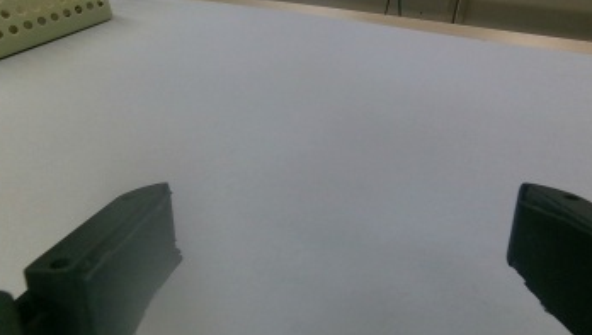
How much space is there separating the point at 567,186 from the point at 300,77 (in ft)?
0.696

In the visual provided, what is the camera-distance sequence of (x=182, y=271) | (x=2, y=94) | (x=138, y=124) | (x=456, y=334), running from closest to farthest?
(x=456, y=334) < (x=182, y=271) < (x=138, y=124) < (x=2, y=94)

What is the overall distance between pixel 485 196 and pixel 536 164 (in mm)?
49

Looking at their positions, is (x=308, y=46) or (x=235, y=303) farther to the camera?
(x=308, y=46)

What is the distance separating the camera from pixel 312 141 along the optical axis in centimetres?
25.0

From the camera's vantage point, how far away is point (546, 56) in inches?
13.20

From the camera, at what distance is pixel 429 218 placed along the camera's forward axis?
0.634ft

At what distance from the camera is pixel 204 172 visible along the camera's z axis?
23.1 centimetres

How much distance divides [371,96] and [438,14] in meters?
1.265

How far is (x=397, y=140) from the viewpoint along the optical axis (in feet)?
0.815

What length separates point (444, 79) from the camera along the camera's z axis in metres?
0.311

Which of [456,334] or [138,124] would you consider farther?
[138,124]

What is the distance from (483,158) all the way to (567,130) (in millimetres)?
75

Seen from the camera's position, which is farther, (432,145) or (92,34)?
(92,34)

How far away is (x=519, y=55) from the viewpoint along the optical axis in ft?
1.115

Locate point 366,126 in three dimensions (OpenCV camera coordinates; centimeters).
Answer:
(5.0, -2.9, 26.2)

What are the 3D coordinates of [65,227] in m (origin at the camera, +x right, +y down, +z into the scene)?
(-0.123, 0.032, 0.200)

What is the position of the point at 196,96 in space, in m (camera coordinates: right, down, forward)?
(-0.081, -0.059, 0.307)

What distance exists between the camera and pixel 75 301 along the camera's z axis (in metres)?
0.059

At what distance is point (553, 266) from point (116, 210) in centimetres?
9.5

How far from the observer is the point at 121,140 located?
0.262 meters

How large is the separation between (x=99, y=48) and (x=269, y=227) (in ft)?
1.048

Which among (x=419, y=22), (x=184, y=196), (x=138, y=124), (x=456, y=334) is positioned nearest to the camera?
(x=456, y=334)
